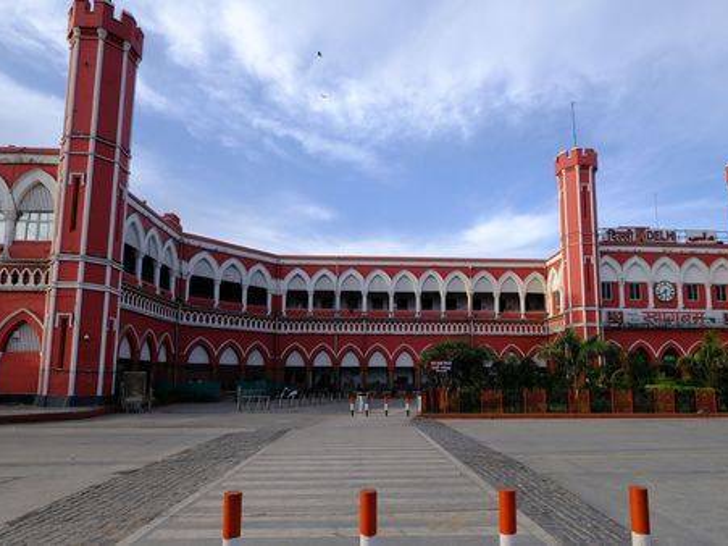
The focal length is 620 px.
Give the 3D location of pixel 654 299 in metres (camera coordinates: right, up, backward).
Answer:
(18.70, -1.72, -39.82)

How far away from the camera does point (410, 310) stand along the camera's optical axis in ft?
140

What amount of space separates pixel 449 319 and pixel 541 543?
1393 inches

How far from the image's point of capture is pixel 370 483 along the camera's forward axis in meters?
9.97

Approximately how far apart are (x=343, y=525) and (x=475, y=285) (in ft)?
121

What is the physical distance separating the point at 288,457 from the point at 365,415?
12.8m

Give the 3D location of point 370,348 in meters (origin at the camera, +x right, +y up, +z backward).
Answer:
(0.43, -5.02, -41.40)

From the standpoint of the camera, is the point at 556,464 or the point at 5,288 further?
the point at 5,288

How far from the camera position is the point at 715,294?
4010cm

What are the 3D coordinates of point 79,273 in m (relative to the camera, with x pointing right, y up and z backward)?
(-11.48, -0.04, -25.15)

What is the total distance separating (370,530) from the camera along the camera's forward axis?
4460mm

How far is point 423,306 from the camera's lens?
148 feet

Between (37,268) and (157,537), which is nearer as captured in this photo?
(157,537)

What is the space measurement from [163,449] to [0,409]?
12.3m

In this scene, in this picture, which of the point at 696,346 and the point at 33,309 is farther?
the point at 696,346

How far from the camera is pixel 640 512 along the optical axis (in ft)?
14.8

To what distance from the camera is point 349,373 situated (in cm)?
4232

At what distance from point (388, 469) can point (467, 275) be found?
107 feet

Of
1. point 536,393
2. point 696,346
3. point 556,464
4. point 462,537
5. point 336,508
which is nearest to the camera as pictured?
point 462,537

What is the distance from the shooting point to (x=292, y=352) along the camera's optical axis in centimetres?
4147

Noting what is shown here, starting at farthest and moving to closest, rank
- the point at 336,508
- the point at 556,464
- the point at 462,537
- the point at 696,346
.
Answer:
the point at 696,346
the point at 556,464
the point at 336,508
the point at 462,537

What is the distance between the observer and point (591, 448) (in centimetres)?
1486

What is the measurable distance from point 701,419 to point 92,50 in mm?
29696
